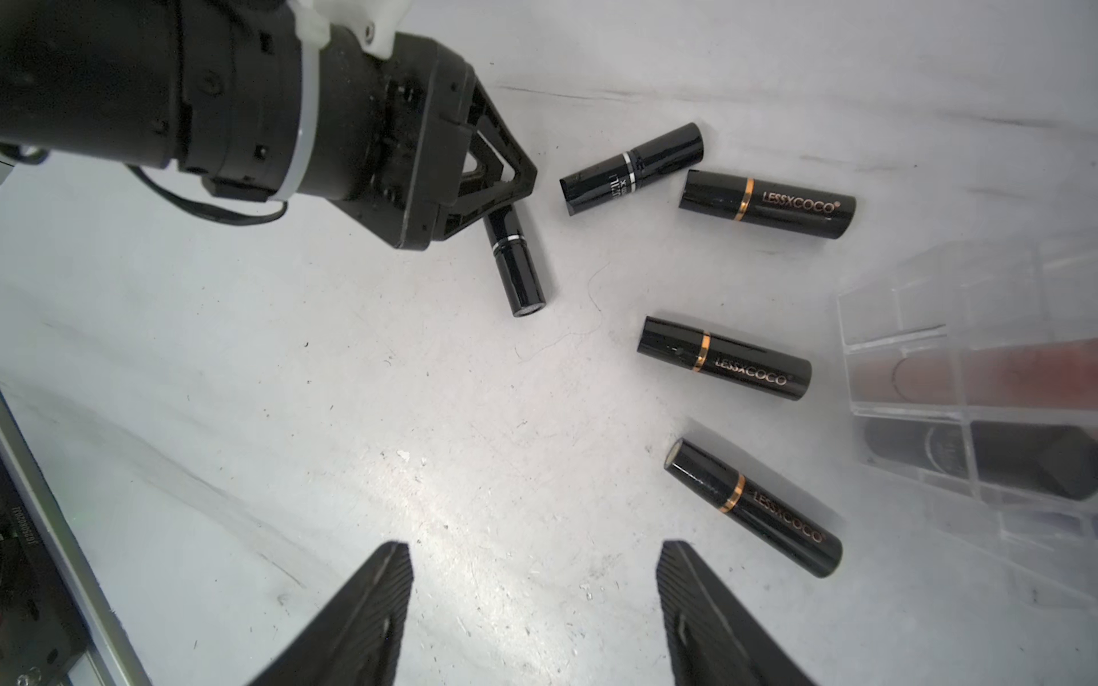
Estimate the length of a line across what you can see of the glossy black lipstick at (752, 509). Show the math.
Actual size ~ 1.9 cm
Opposite edges: (742, 525), (766, 490)
Size in the image = sqrt((766 - 742)**2 + (525 - 490)**2) = 42 px
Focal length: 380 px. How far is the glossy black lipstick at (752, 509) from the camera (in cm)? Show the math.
Distance = focal length * actual size / size in the image = 380 * 1.9 / 42 = 17.2 cm
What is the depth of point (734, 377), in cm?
18.8
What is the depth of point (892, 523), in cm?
18.2
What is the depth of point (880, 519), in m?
0.183
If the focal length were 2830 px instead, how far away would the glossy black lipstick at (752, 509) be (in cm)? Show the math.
Distance = focal length * actual size / size in the image = 2830 * 1.9 / 42 = 128.0 cm
